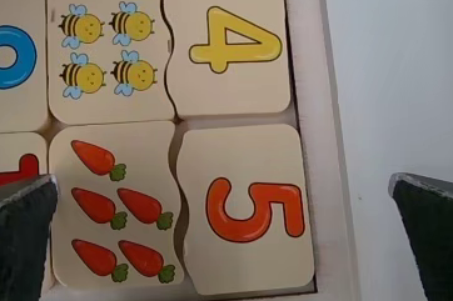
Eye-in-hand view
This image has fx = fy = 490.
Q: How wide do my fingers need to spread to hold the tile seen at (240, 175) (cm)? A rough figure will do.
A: approx. 3 cm
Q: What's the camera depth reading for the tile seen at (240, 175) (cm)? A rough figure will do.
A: approx. 11 cm
